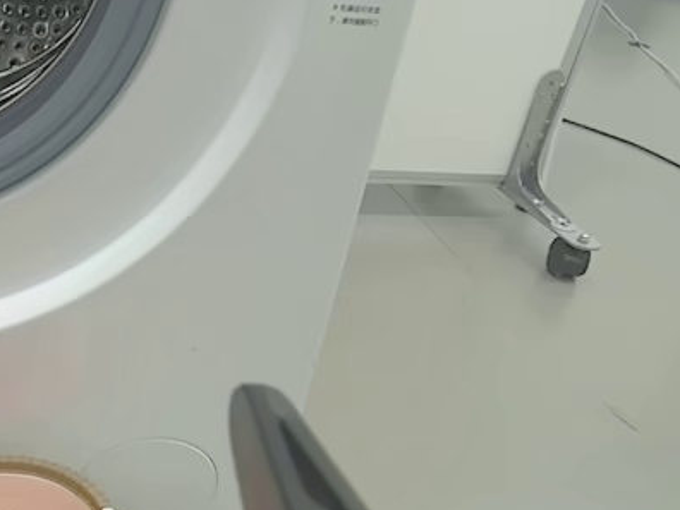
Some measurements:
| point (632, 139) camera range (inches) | 68.0 |
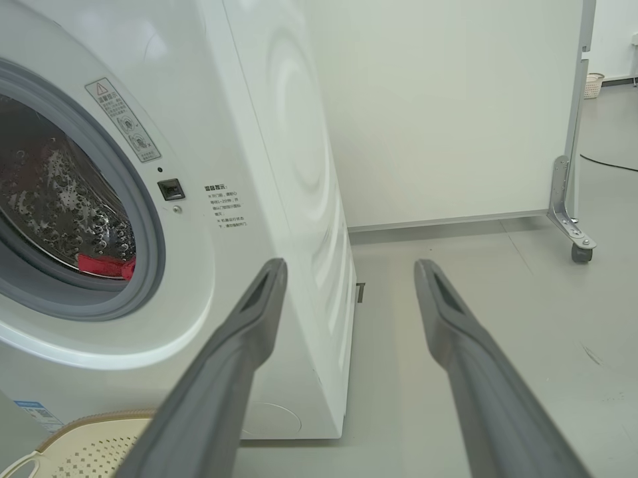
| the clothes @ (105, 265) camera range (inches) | 19.0 |
